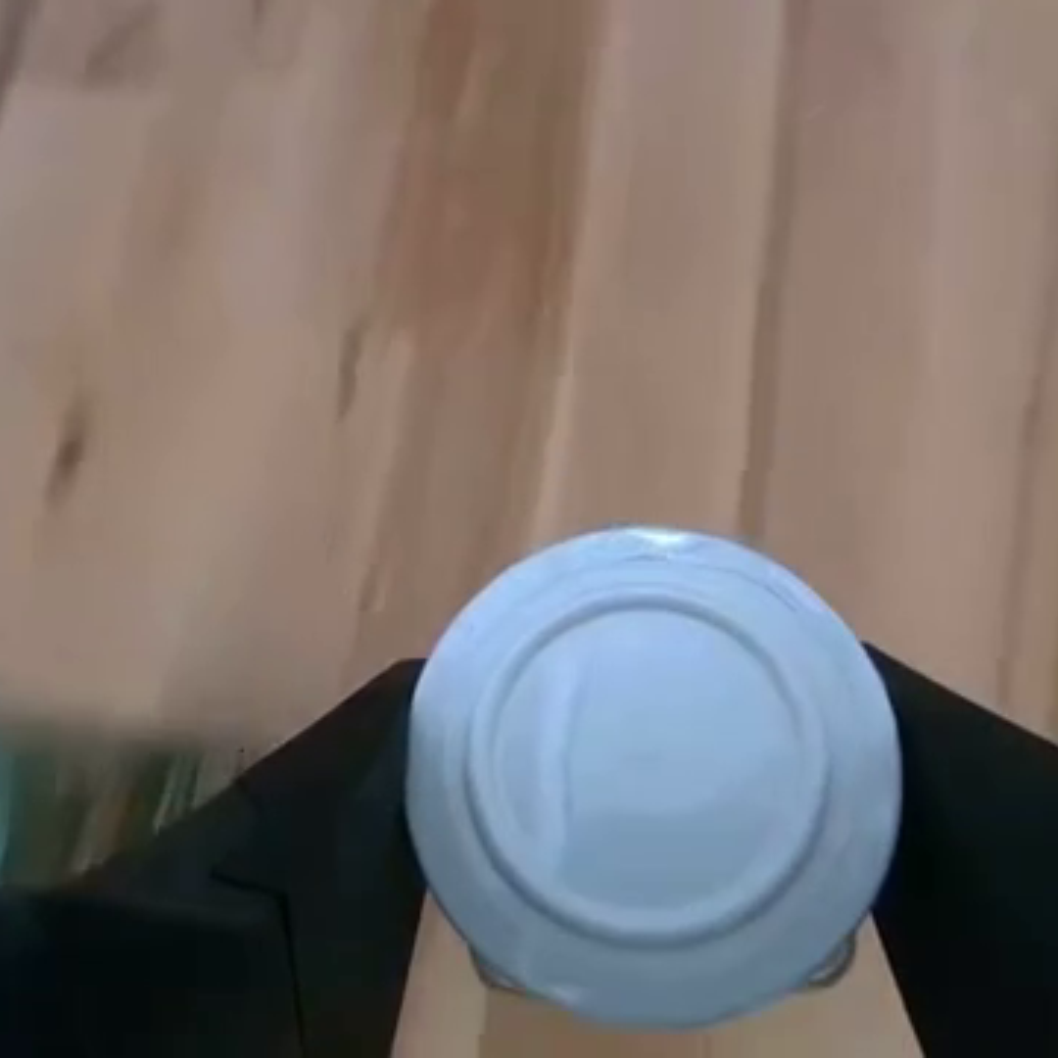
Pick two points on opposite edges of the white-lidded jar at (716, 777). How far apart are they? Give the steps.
True size ≈ 4.4 cm
Endpoints: (407, 777), (900, 777)
Size in pixels = 900 − 407 = 493 px
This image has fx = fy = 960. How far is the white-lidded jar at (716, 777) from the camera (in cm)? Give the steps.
Distance from the camera = focal length × true size ÷ size in pixels = 960 × 4.4 ÷ 493 = 8.6 cm
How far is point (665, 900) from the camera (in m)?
0.078
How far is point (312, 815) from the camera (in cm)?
7.1
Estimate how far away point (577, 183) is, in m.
0.261
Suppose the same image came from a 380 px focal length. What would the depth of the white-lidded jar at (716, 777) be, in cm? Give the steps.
Distance from the camera = focal length × true size ÷ size in pixels = 380 × 4.4 ÷ 493 = 3.4 cm
